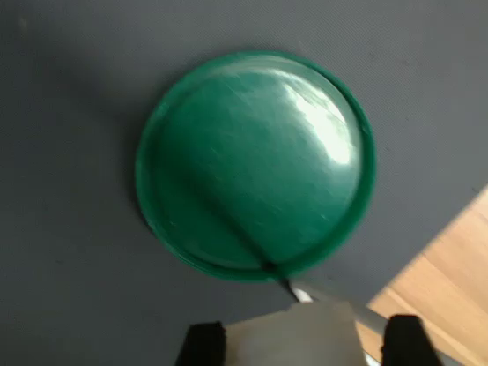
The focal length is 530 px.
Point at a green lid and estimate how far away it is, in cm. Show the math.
Position in the image: (255, 152)
Endpoints: (136, 166), (374, 166)
Apparent span = 374 - 136 = 238 px
Real span ≈ 8.8 cm
Distance from the camera = focal length × real span / apparent span = 530 × 8.8 / 238 = 19.6 cm
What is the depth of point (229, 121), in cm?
19.1
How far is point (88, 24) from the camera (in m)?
0.177
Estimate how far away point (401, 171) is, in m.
0.213
